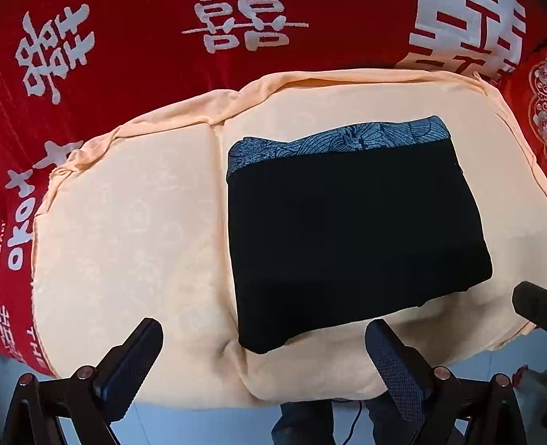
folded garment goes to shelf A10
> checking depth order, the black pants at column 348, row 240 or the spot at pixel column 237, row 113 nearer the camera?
the black pants at column 348, row 240
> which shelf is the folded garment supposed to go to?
shelf A10
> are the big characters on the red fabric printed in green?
no, the characters on the red fabric are silvery white.
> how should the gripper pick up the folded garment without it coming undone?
pinch all the layers together and lift slowly
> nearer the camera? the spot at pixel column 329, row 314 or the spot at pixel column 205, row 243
the spot at pixel column 329, row 314
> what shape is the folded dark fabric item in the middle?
roughly a rectangle
